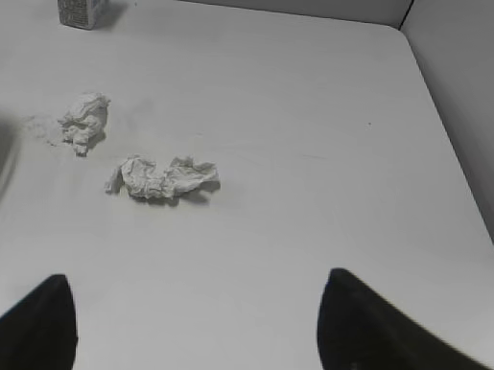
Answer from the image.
The horizontal offset in the image from the tool tip to the white tissue wad at x=138, y=174 is 4.9 cm to the left.
Ignoring sideways offset, the white tissue wad at x=138, y=174 is ahead of the fingertips along the gripper's axis by 28.6 cm.
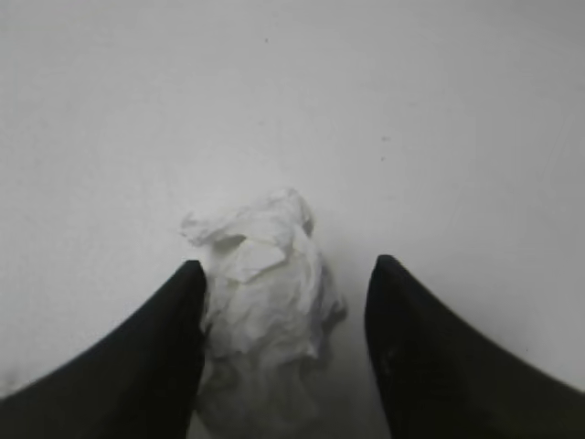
The horizontal offset in the image from the tool tip to the white tissue wad is 0.4 cm to the left.
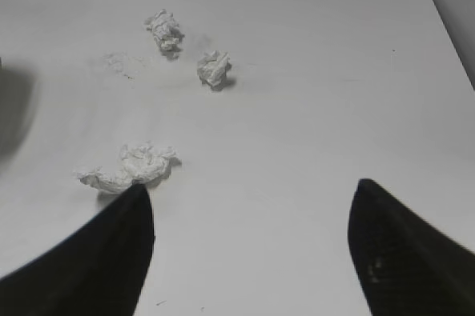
The horizontal offset in the image from the tool tip to the white tissue wad at x=146, y=164 is 9.5 cm to the left.
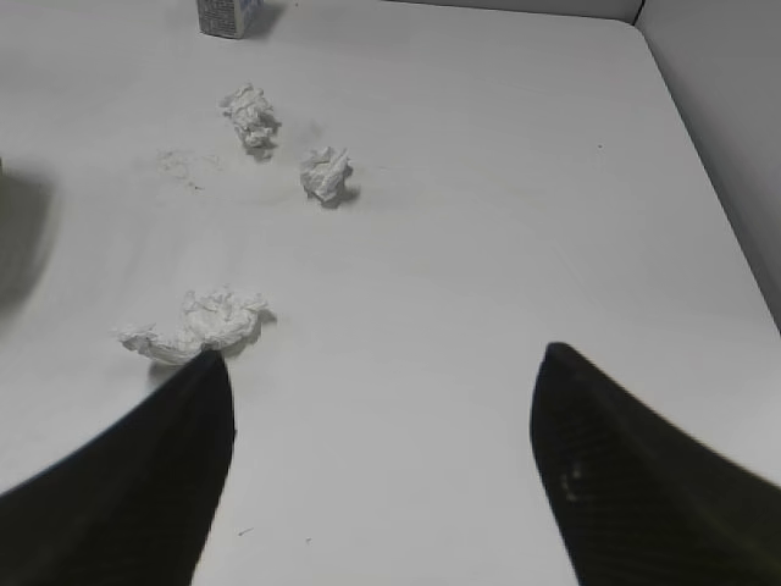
The horizontal offset in the image from the tool tip to the white tissue wad at x=221, y=318 is 9.7 cm to the left.
